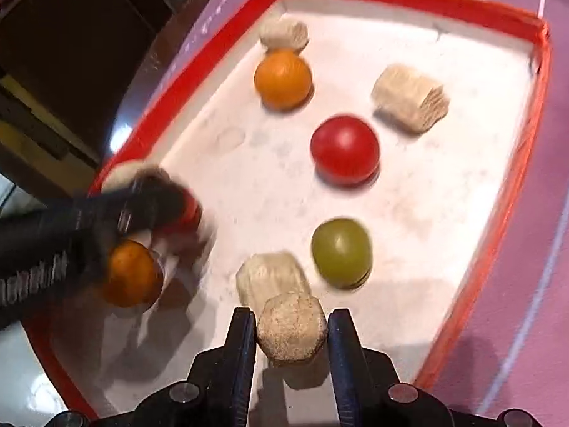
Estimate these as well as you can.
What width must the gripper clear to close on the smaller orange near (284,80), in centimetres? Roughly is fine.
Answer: The real width of the smaller orange near (284,80) is roughly 3 cm.
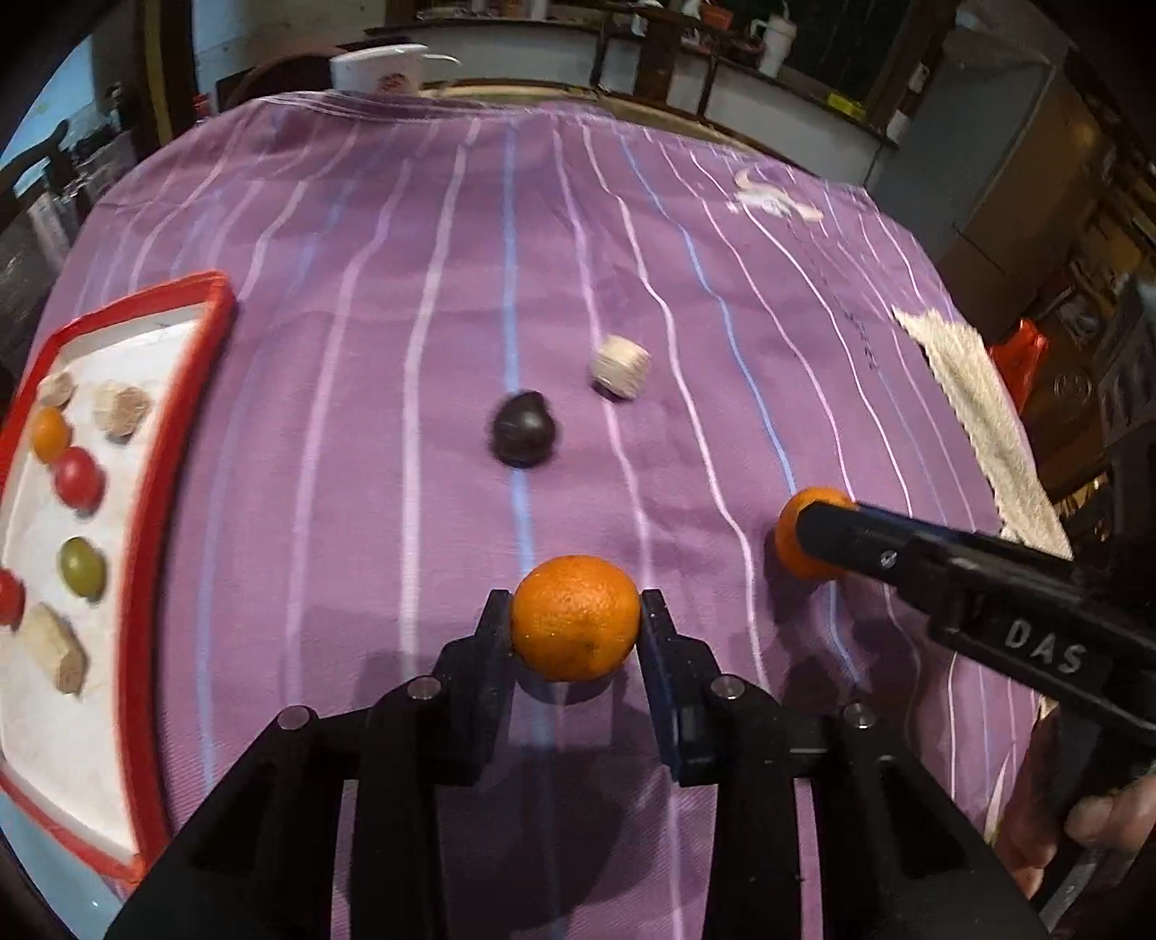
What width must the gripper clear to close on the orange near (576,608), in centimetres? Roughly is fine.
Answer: The real width of the orange near (576,608) is roughly 3 cm.
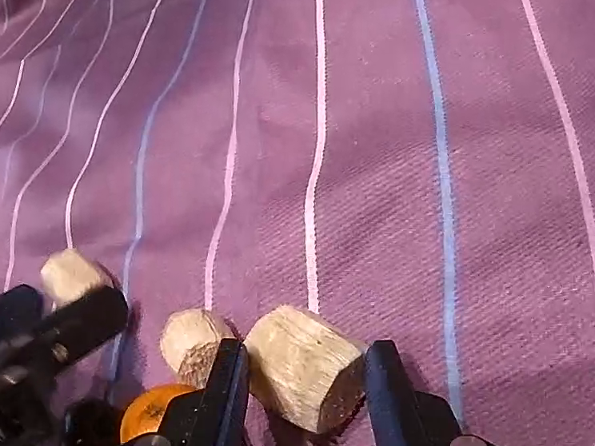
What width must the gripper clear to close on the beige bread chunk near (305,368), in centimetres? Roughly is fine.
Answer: The real width of the beige bread chunk near (305,368) is roughly 4 cm.
